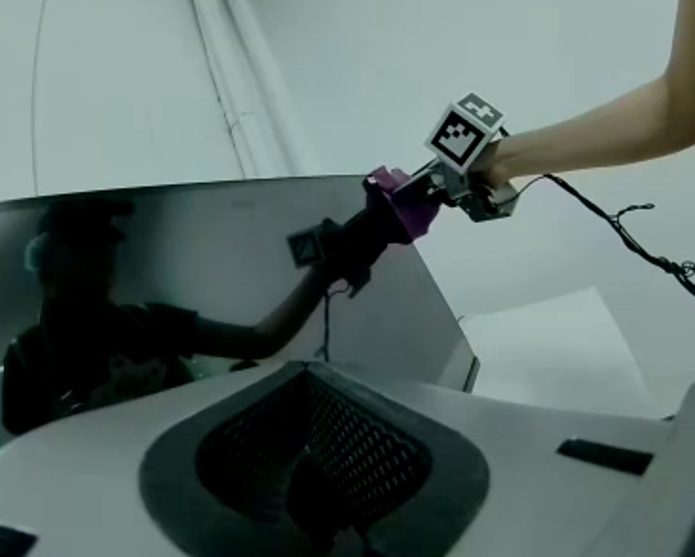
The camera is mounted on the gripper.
> How do the cloth near (395, 202) and the screen near (88, 288) compare, which is closer to the camera?
screen
> If I'm looking through this camera, how far away is the point at (80, 76) (millimeters)? Roughly is fine.
380
> From the camera's point of view, is the point at (299, 192) more than 140 millimetres away? True or false?
True
> Estimate the distance from the camera to the point at (490, 107). (in millimeters) Roughly is fine.
304
